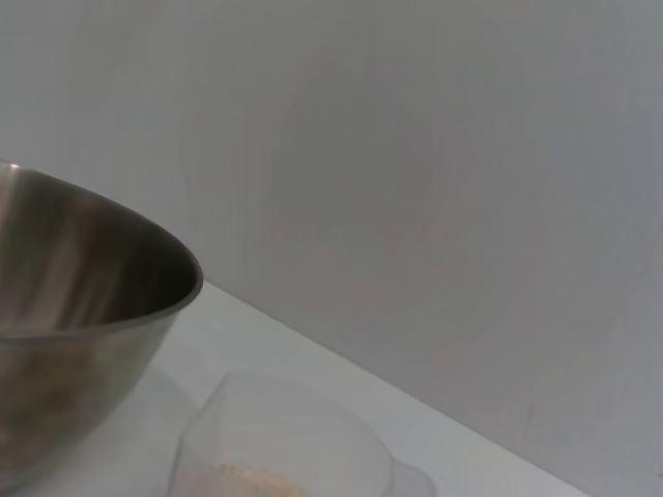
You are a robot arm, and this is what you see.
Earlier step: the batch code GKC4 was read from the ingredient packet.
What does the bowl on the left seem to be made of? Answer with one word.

Metal

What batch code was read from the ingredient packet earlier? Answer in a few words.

Batch code GKC4

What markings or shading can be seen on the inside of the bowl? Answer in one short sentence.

The inside of the bowl has soft light and dark streaks.

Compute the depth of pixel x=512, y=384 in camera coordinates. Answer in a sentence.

Pixel x=512, y=384 lies at roughly 43.6 centimeters from the camera.

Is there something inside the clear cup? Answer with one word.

Yes

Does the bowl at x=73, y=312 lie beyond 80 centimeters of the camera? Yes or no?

no

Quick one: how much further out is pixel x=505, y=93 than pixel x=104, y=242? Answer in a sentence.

Pixel x=505, y=93 sits deeper in the scene than pixel x=104, y=242, by 9.3 centimeters.

